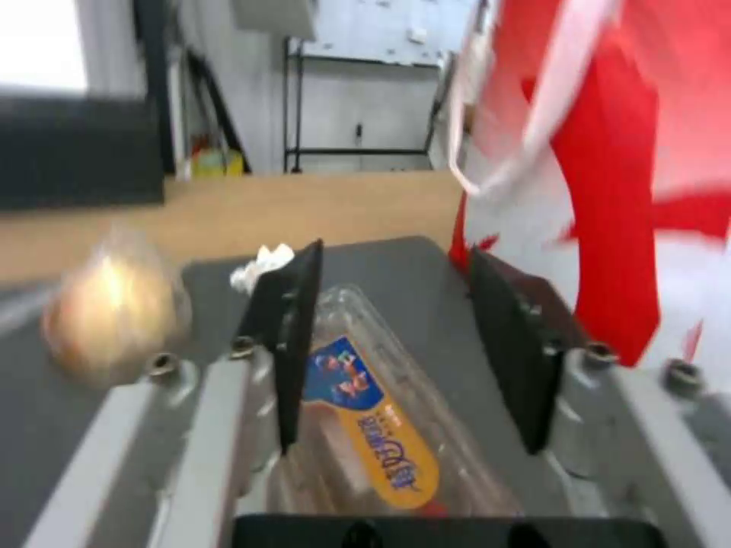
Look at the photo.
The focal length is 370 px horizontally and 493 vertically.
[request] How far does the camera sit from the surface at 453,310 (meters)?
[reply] Approximately 0.40 m.
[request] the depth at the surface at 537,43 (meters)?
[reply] Approximately 0.27 m.
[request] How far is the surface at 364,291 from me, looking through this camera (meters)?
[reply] Approximately 0.41 m.
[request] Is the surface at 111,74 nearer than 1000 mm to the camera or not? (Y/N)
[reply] Y.
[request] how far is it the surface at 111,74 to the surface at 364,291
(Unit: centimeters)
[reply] Approximately 59 cm.
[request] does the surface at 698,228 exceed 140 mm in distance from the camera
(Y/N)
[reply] Y.
